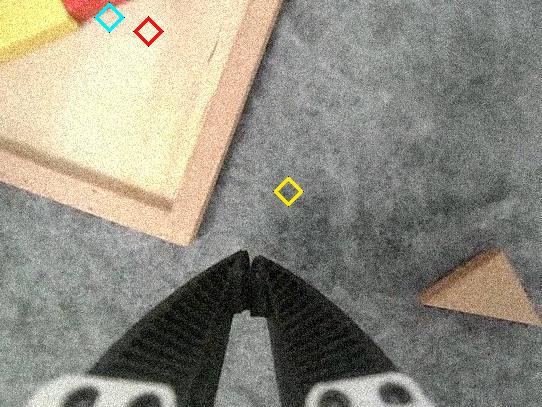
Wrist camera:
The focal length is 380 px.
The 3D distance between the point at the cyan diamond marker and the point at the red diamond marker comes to 1.4 cm.
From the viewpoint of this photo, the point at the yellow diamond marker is 14.1 cm away.
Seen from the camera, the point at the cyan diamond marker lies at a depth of 13.3 cm.
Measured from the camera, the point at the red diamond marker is 13.4 cm away.
